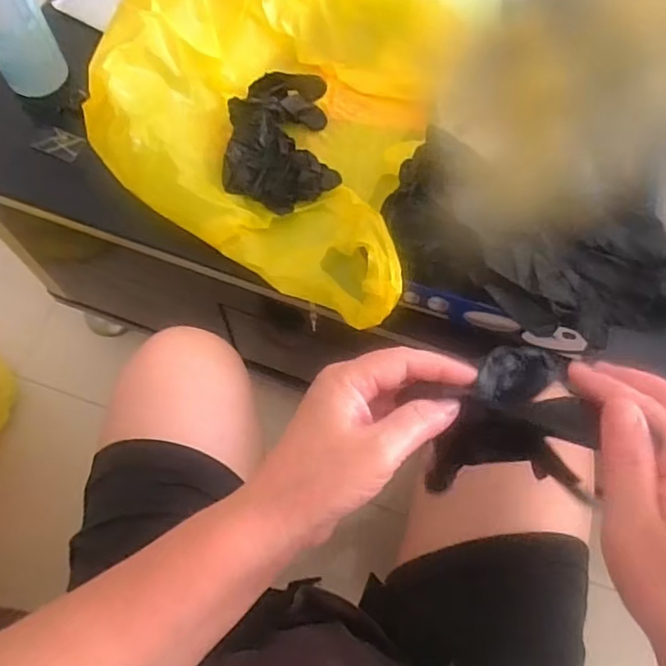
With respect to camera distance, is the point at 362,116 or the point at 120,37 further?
the point at 362,116

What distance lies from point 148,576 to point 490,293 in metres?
0.329

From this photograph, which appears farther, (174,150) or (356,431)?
(174,150)

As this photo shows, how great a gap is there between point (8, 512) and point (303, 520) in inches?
33.39

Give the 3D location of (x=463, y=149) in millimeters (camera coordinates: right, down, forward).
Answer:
(107, -150, 483)

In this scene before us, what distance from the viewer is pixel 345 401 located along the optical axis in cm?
29.5

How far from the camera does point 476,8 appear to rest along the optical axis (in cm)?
62.7

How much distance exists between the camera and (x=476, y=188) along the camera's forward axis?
48.1 centimetres

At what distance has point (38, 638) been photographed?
25.6 centimetres

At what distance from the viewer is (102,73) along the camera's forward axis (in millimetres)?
497

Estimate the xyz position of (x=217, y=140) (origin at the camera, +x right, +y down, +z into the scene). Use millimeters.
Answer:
(-116, -193, 591)

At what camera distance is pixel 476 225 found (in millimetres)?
471

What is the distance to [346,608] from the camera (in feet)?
1.438

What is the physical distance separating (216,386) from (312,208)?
198mm

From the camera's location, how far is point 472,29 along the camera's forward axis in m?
0.632

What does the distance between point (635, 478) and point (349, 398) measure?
0.439 ft

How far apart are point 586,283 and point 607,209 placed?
6.8cm

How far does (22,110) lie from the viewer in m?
0.685

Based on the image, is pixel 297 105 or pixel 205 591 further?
pixel 297 105

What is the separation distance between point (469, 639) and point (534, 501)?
0.349 feet

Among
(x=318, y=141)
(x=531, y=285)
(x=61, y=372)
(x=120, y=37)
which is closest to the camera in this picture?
(x=531, y=285)

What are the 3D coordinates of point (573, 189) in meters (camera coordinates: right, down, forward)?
(0.201, -0.120, 0.490)

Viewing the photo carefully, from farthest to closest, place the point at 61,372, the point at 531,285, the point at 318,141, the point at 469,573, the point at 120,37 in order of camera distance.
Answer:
the point at 61,372 > the point at 318,141 > the point at 120,37 > the point at 531,285 > the point at 469,573
